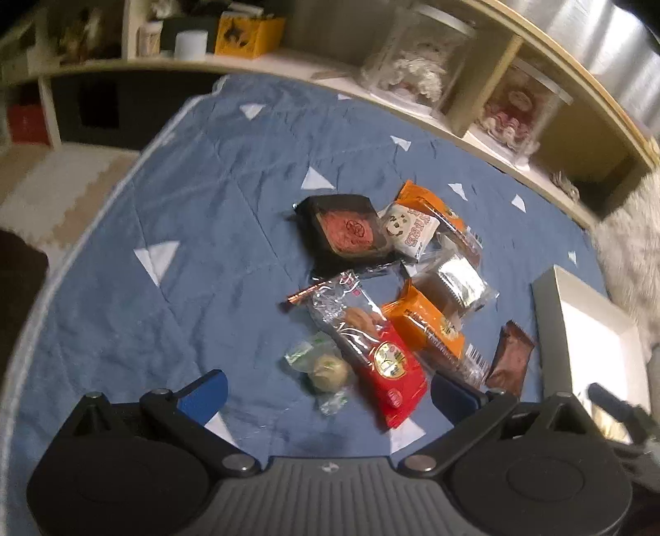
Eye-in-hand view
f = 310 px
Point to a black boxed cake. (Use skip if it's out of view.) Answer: (346, 229)
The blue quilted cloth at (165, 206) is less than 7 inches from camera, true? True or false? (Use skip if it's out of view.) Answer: false
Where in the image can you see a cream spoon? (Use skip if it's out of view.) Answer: skip
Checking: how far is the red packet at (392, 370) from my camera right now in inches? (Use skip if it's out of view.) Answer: approx. 8.9 inches
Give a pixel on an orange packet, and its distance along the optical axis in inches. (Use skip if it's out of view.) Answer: (428, 325), 10.0 inches
